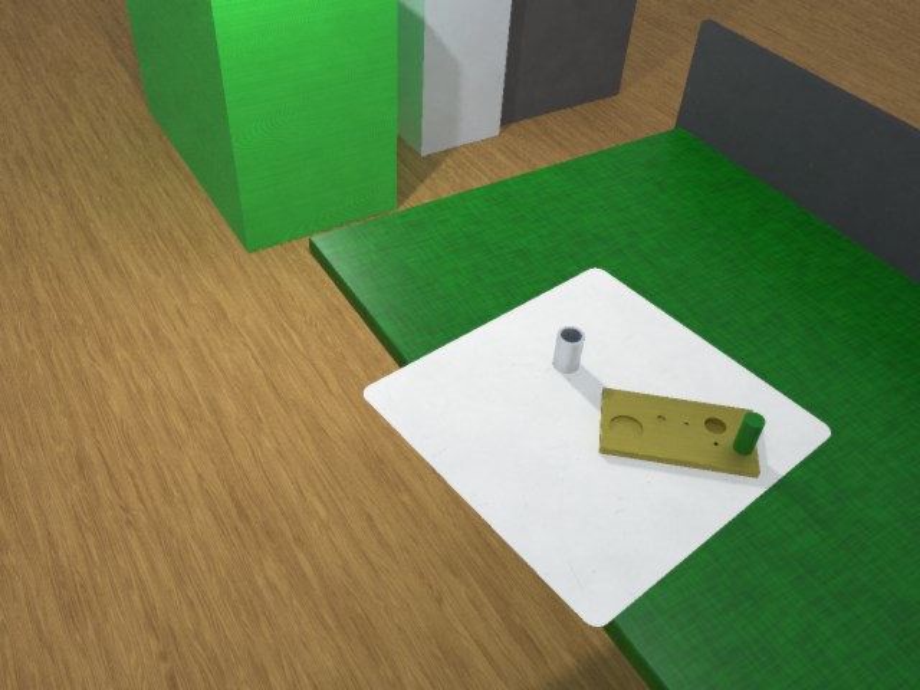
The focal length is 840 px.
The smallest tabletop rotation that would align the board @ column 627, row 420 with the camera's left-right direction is 9°.
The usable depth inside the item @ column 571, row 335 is 4.6 centimeters.
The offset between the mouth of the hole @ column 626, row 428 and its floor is 0.4 centimeters.
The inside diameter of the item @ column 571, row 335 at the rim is 2.7 centimeters.
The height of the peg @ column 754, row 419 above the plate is 4.8 centimeters.
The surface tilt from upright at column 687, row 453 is 88°.
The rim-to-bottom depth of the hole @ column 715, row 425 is 0.9 centimeters.
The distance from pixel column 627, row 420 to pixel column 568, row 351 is 11.0 centimeters.
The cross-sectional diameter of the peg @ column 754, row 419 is 2.4 centimeters.
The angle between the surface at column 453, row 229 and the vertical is 90°.
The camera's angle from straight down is 47°.
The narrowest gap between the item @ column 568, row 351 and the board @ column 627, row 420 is 4.6 centimeters.
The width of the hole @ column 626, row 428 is 4.0 centimeters.
